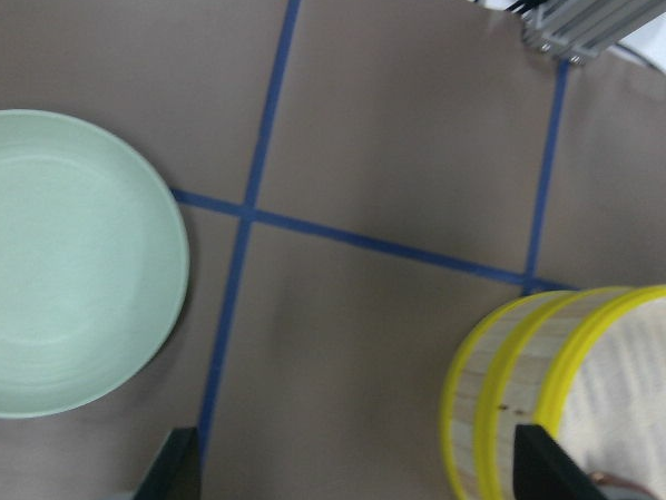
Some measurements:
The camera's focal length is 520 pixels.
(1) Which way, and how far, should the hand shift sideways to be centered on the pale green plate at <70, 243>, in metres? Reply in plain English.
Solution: To line the gripper up with the pale green plate at <70, 243>, it needs to move 0.181 metres to the left.
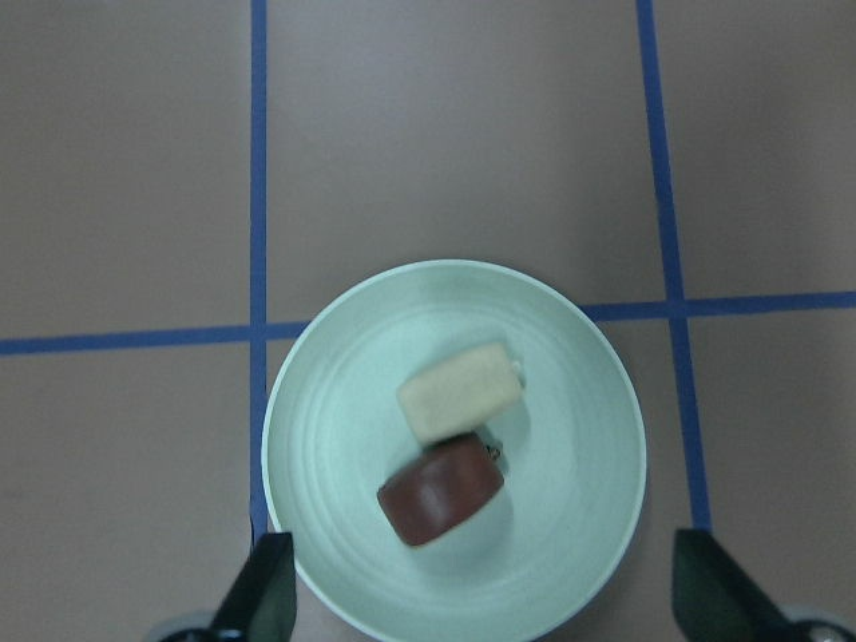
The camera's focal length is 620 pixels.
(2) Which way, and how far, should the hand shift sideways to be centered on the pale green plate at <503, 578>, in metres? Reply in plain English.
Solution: To line the gripper up with the pale green plate at <503, 578>, it needs to move 0.026 metres to the right.
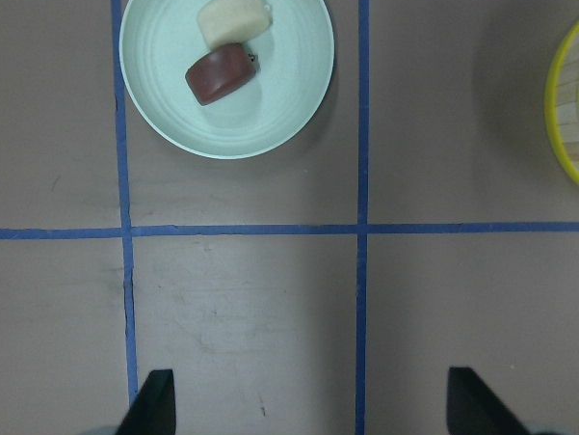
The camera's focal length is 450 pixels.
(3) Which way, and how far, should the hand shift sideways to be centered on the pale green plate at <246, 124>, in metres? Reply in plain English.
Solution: To line the gripper up with the pale green plate at <246, 124>, it needs to move 0.040 metres to the left.
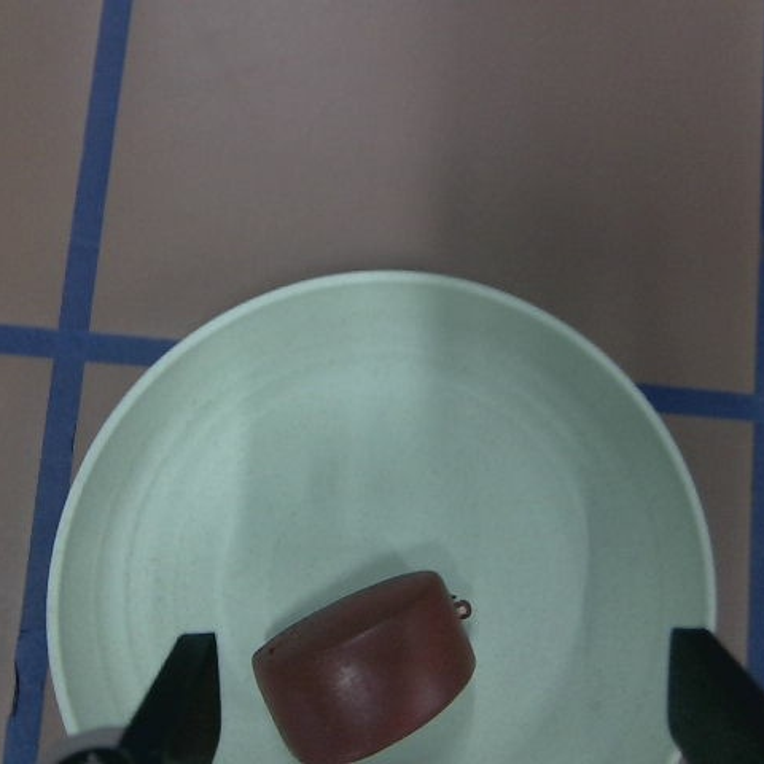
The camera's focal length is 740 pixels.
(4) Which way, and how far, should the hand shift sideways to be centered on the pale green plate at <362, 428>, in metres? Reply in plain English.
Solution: To line the gripper up with the pale green plate at <362, 428>, it needs to move 0.019 metres to the left.
